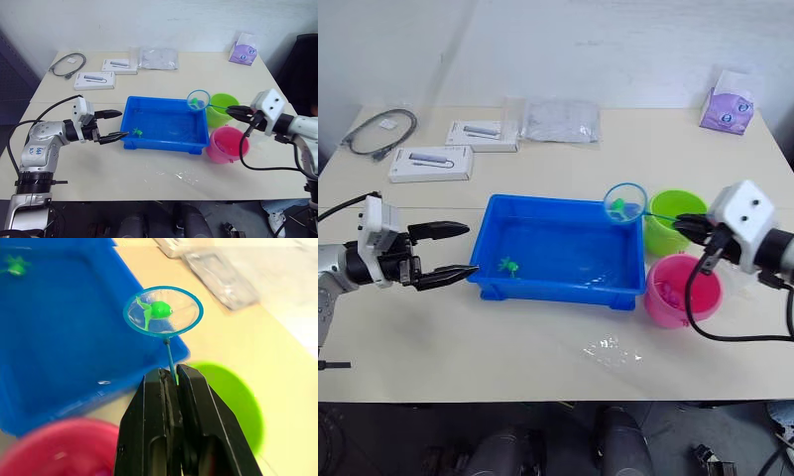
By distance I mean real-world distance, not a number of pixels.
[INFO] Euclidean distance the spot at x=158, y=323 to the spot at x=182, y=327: 0.023 metres
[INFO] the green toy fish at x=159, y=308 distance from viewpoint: 0.184 metres
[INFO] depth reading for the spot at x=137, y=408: 0.064 metres
